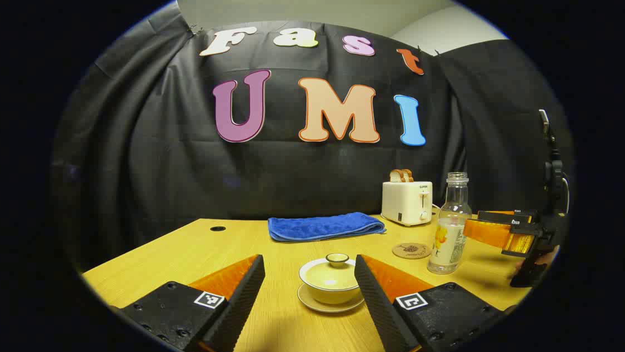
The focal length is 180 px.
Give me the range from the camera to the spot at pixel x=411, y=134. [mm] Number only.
696

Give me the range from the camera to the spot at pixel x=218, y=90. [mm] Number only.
614

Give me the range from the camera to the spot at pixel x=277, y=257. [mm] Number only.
331

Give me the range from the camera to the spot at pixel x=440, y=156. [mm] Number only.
707

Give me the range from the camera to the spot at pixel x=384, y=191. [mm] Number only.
670

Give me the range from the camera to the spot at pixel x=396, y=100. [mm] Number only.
700

